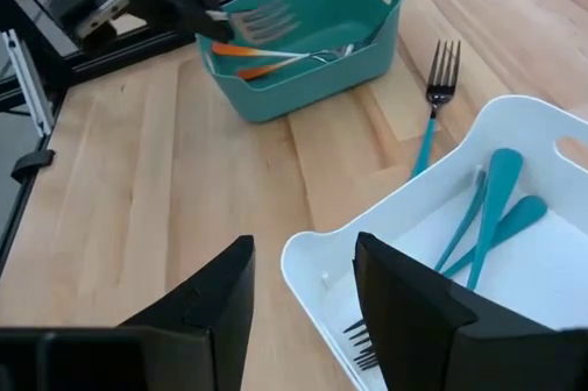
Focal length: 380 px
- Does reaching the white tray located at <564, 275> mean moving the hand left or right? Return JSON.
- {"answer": "right"}
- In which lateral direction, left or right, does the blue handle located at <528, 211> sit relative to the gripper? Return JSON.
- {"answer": "right"}
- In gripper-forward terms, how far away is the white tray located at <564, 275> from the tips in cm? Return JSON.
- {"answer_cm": 10.9}
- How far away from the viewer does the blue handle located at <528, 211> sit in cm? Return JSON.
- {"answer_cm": 26.5}
